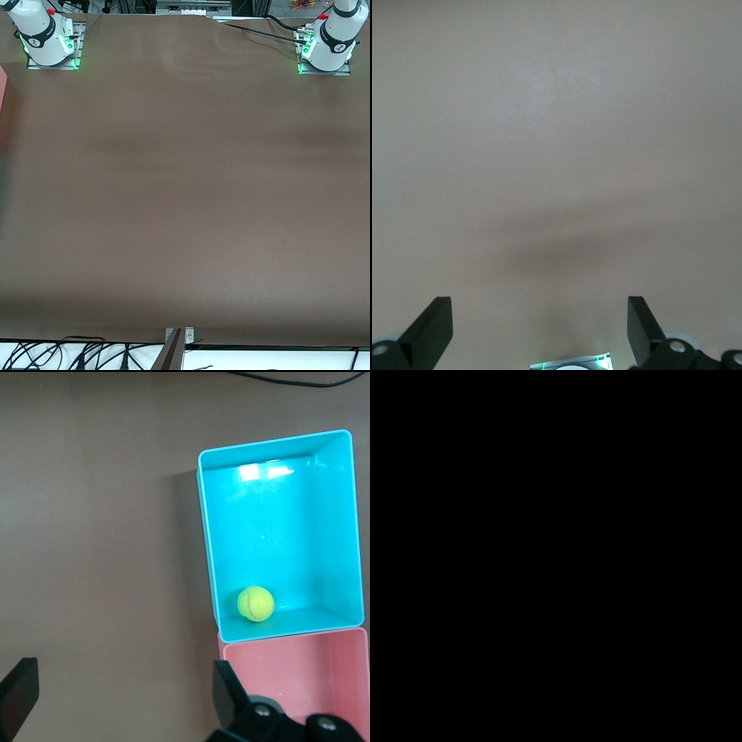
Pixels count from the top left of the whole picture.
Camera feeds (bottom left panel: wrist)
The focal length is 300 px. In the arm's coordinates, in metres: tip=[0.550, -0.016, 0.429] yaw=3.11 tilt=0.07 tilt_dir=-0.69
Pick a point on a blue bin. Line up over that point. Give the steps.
Blue bin: at (209, 538)
Where the gripper would land: (151, 572)
Offset right in the image ≈ 0.097 m
Offset up in the image ≈ 0.067 m
Image right, in the arm's axes = (cos(yaw), sin(yaw)) = (cos(3.11), sin(3.11)) = (-1.000, 0.032)
Image up, in the arm's axes = (-sin(yaw), cos(yaw)) = (-0.032, -1.000)
Move = offset right * image right + offset up * image up = 0.097 * (-1.000, 0.032) + 0.067 * (-0.032, -1.000) = (-0.099, -0.064) m
Target = tip + move = (0.550, -0.016) + (-0.099, -0.064) = (0.451, -0.080) m
Distance to move = sqrt((-0.099)^2 + (-0.064)^2) = 0.118 m
Lined up before moving (within 0.02 m)? 0.118 >= 0.02, so no
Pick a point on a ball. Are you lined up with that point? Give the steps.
Ball: at (256, 604)
Where the gripper would land: (151, 572)
Offset right in the image ≈ 0.190 m
Offset up in the image ≈ -0.053 m
Image right, in the arm's axes = (cos(yaw), sin(yaw)) = (cos(3.11), sin(3.11)) = (-1.000, 0.032)
Image up, in the arm's axes = (-sin(yaw), cos(yaw)) = (-0.032, -1.000)
Move = offset right * image right + offset up * image up = 0.190 * (-1.000, 0.032) + (-0.053) * (-0.032, -1.000) = (-0.188, 0.059) m
Target = tip + move = (0.550, -0.016) + (-0.188, 0.059) = (0.362, 0.043) m
Distance to move = sqrt((-0.188)^2 + 0.059^2) = 0.197 m
Lined up (within 0.02 m)? 0.197 >= 0.02, so no
